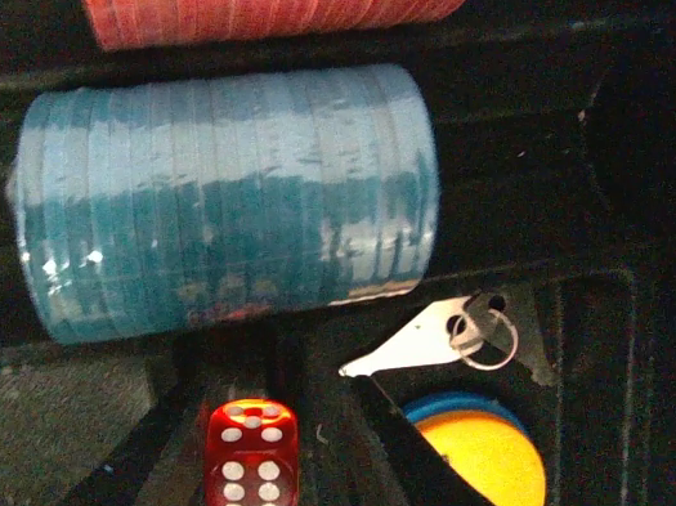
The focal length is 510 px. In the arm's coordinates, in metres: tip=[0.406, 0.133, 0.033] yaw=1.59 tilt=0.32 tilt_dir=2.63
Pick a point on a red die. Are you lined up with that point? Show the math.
Red die: pixel (250, 452)
Where the gripper would land: (272, 402)
Gap right in the image: about -0.005 m
Gap up in the image: about -0.003 m
Image right, in the arm's axes = (cos(yaw), sin(yaw)) = (cos(1.59), sin(1.59)) = (-0.019, 1.000)
Image up, in the arm's axes = (-sin(yaw), cos(yaw)) = (-1.000, -0.019)
Move = gap right * image right + gap up * image up = -0.005 * (-0.019, 1.000) + (-0.003) * (-1.000, -0.019) = (0.003, -0.005) m
Goal = tip + move = (0.406, 0.133) + (0.003, -0.005) = (0.409, 0.128) m
Length of the move = sqrt(0.003^2 + (-0.005)^2) = 0.006 m
Lined up (within 0.02 m)? 0.006 < 0.02, so yes
